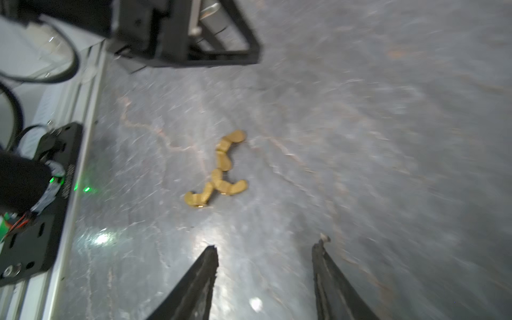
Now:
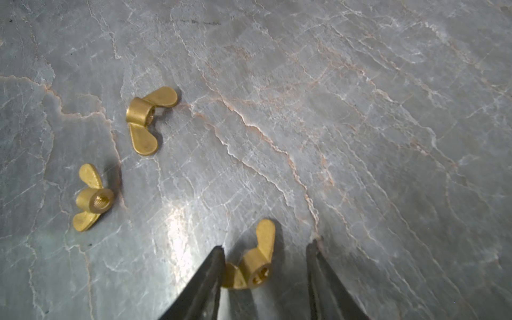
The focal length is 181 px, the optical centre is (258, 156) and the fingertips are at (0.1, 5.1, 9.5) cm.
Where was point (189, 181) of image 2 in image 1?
[252, 189]
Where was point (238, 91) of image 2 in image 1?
[281, 133]
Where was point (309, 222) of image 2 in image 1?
[330, 215]
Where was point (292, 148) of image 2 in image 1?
[317, 169]
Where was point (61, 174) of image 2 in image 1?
[172, 184]
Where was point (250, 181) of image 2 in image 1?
[290, 190]
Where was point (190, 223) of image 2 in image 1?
[253, 215]
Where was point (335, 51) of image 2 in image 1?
[344, 106]
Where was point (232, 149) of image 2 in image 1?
[278, 169]
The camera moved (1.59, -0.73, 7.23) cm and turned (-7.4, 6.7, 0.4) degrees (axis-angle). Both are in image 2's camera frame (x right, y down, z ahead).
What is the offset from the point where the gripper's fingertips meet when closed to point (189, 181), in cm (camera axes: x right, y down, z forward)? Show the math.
Match in image 1: (252, 189)
Lens distortion: small
With the camera's turn undone = (252, 189) rotated by (7.4, -6.7, -0.4) degrees = (231, 166)
Parallax in x = 231 - 189 = 42 px
Pixels from centre = 231 - 258 = -27 px
Depth = (focal length * move right - pixels from centre * move ahead) / parallax = (181 * 1.59 - (-27) * 7.23) / 42 = (287.79 - (-195.21)) / 42 = 483 / 42 = 11.5 cm
Right of the camera = (x - centre x) * depth / focal length = (189 - 258) * 11.5 / 181 = -4.4 cm
Down from the camera = (y - centre y) * depth / focal length = (181 - 156) * 11.5 / 181 = 1.6 cm
From the fingertips = (right, down, depth) - fingertips = (-4.4, 1.6, 11.5) - (0.1, 5.1, 9.5) = (-4.5, -3.5, 2.0) cm
Would closing now pinch that exact spot? no
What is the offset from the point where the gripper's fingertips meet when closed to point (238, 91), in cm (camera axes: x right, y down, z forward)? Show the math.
Match in image 1: (281, 133)
Lens distortion: small
With the camera's turn undone = (281, 133) rotated by (7.4, -6.7, -0.4) degrees = (260, 109)
Parallax in x = 260 - 238 = 22 px
Pixels from centre = 260 - 258 = 2 px
Depth = (focal length * move right - pixels from centre * move ahead) / parallax = (181 * 1.59 - 2 * 7.23) / 22 = (287.79 - 14.46) / 22 = 273.33 / 22 = 12.4 cm
Right of the camera ~ -1.4 cm
Down from the camera ~ -4.2 cm
From the fingertips = (right, down, depth) - fingertips = (-1.4, -4.2, 12.4) - (0.1, 5.1, 9.5) = (-1.5, -9.3, 2.9) cm
Would closing now pinch that exact spot? no
